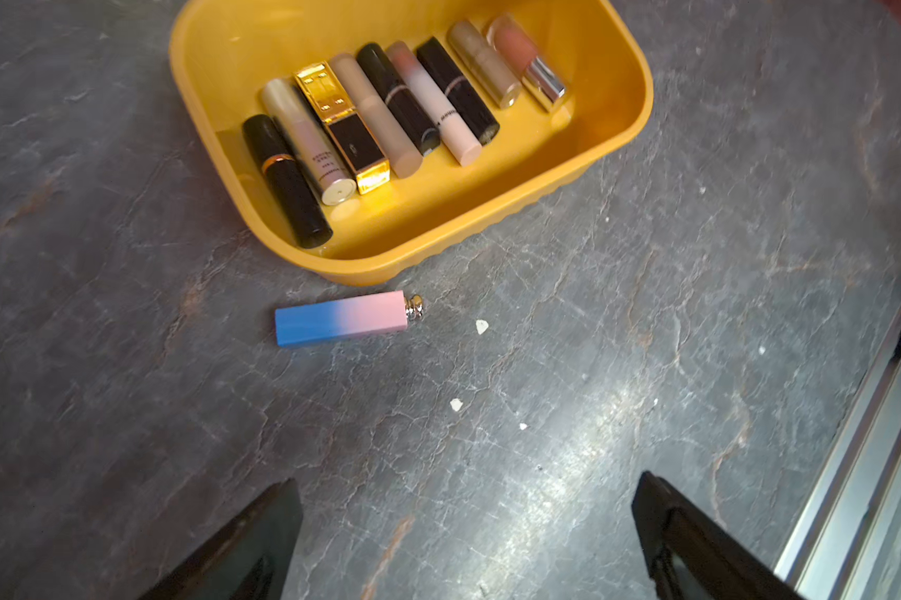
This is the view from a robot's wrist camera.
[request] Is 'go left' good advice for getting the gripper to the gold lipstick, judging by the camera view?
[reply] Yes.
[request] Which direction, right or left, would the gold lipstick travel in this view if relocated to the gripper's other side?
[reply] Right.
